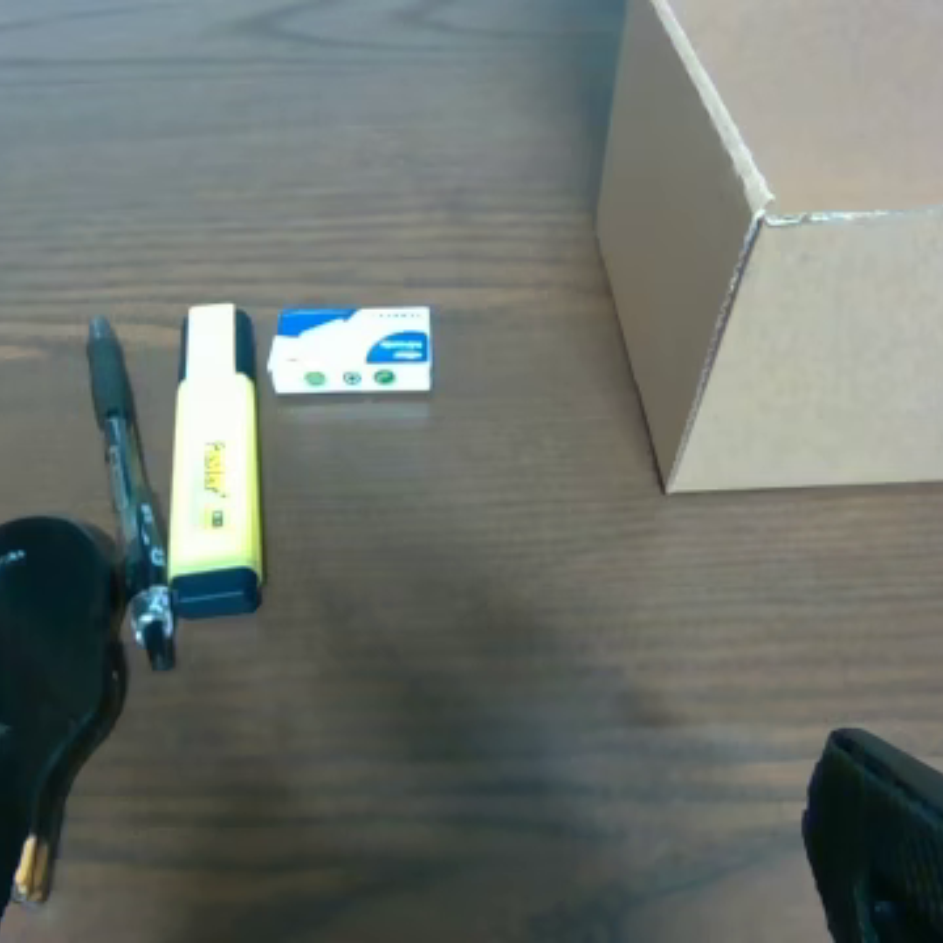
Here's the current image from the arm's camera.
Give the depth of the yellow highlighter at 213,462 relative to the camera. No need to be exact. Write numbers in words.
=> Two hundred fifty-two millimetres
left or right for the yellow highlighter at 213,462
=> Left
